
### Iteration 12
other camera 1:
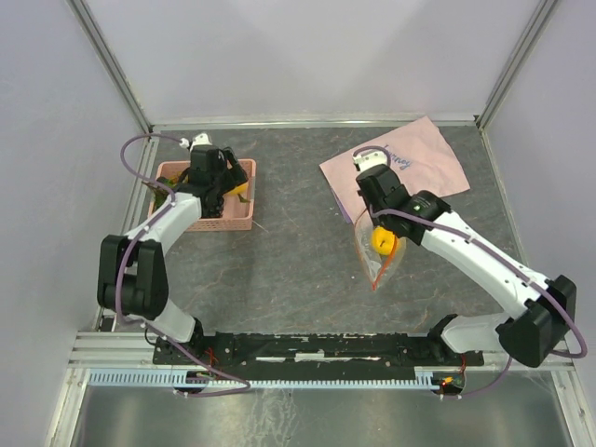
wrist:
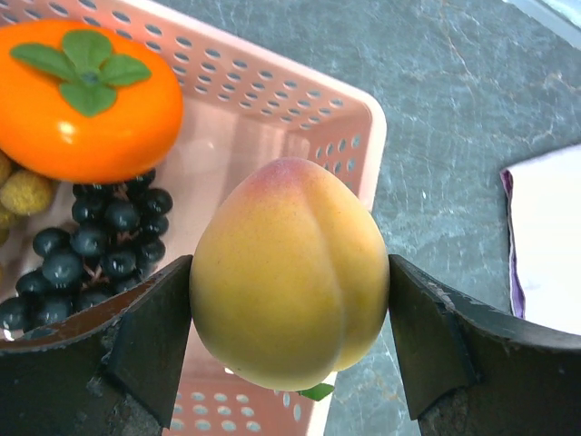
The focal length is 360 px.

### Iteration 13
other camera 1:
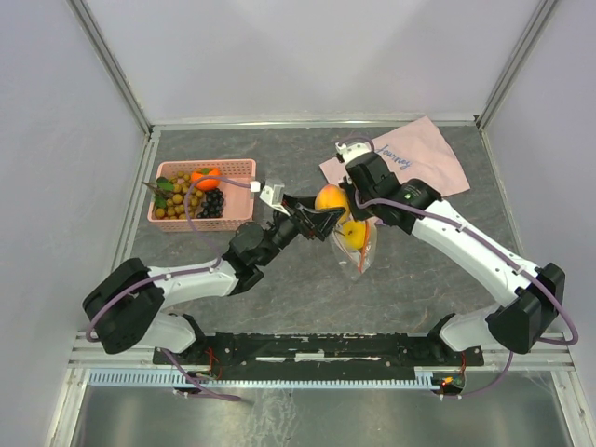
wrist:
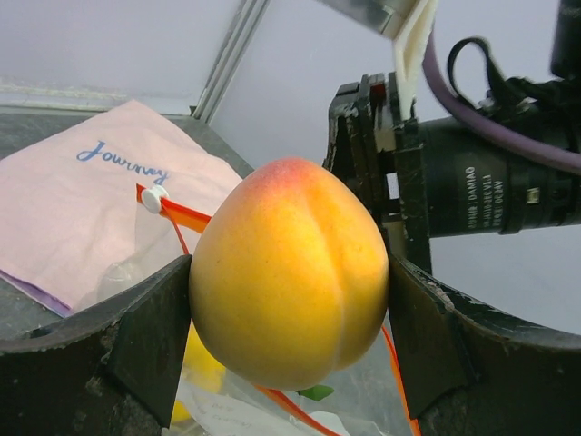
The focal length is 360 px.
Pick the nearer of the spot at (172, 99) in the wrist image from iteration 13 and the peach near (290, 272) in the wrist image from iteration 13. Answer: That would be the peach near (290, 272) in the wrist image from iteration 13.
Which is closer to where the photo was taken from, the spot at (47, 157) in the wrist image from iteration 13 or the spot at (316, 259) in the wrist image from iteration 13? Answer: The spot at (316, 259) in the wrist image from iteration 13 is the nearer one.
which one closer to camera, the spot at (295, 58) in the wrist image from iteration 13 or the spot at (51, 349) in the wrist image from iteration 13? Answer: The spot at (51, 349) in the wrist image from iteration 13 sits closer.
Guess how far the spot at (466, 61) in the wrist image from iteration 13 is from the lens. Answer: Close to 21.7 inches.
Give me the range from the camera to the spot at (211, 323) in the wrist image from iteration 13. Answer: I'd say 4.7 inches.
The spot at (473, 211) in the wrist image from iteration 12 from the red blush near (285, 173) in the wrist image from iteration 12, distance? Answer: Looks like 11.0 inches.
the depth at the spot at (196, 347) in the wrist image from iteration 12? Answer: 9.6 inches or so.
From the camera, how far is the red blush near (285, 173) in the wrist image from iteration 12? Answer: It's roughly 4.8 inches from the lens.
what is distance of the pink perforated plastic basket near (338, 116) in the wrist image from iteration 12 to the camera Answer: Around 8.8 inches.
